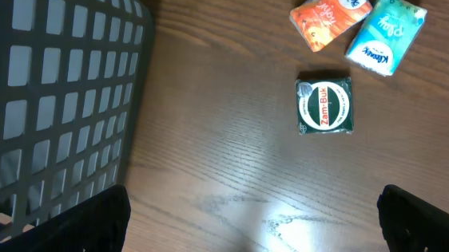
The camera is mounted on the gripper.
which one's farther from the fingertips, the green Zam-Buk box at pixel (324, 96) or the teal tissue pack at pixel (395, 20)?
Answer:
the teal tissue pack
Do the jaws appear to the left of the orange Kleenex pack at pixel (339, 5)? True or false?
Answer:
true
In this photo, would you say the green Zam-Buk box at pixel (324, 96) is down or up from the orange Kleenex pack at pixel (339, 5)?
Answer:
down
